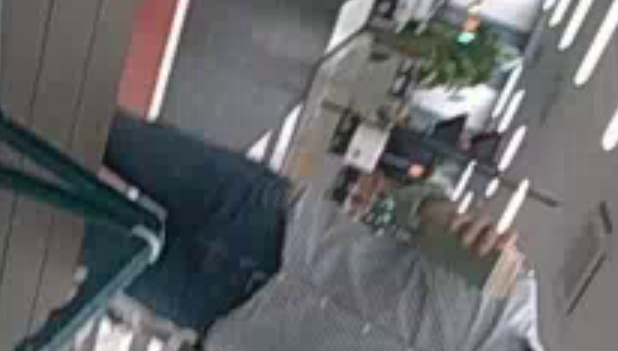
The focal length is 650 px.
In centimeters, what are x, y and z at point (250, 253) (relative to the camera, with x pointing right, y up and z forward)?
(-11.4, -14.6, 125.3)

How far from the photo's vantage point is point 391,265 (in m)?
1.261

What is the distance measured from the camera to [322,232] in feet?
4.210

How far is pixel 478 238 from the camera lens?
1.062 metres

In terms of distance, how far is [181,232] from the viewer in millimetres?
1273

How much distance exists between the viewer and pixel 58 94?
68.8 cm

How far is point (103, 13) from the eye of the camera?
698 mm

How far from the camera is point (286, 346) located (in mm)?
1230

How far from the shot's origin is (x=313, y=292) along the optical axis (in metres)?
1.250

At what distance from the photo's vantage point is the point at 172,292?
4.212 feet
